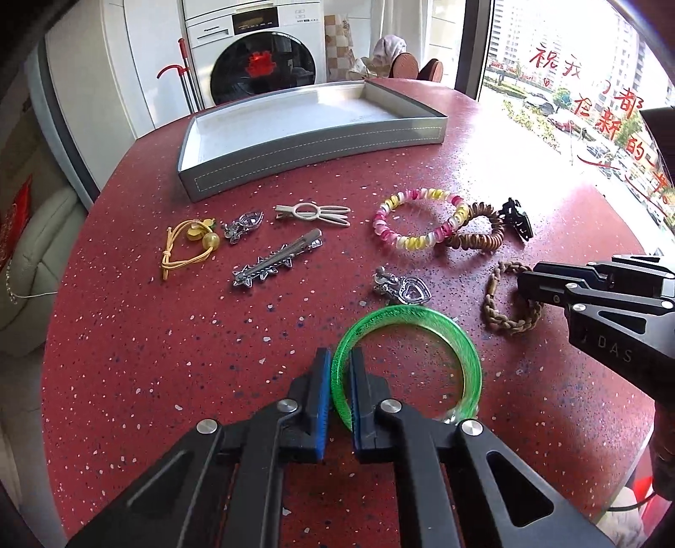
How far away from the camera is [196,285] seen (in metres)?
0.157

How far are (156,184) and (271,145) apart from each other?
0.567 feet

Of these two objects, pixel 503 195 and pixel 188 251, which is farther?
pixel 503 195

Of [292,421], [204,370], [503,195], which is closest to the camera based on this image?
[292,421]

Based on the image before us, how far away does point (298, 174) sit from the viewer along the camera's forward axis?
0.725 feet

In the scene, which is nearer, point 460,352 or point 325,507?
point 325,507

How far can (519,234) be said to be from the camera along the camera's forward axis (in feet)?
0.577

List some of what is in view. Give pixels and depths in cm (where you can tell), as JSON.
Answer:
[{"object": "silver spiked clip", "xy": [274, 261], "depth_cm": 15.7}, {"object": "green bangle", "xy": [443, 329]}, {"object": "silver heart charm", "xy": [405, 287], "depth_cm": 14.5}, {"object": "empty grey tray", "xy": [312, 148], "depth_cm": 21.4}, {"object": "white clip", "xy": [314, 213], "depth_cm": 18.5}, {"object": "yellow hair tie", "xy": [186, 249]}]

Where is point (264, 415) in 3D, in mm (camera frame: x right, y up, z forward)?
(-24, -40, 72)

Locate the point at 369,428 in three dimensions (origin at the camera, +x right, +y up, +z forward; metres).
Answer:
(0.009, -0.044, 0.072)

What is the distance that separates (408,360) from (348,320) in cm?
3.9

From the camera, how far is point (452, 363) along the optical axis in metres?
0.126

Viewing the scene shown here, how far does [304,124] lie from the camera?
285 mm

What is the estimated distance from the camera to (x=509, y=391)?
4.49 inches

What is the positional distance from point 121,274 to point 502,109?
217.45 inches

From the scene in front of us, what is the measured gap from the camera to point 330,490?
0.306 ft

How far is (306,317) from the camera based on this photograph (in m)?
0.143

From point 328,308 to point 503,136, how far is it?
0.399 metres
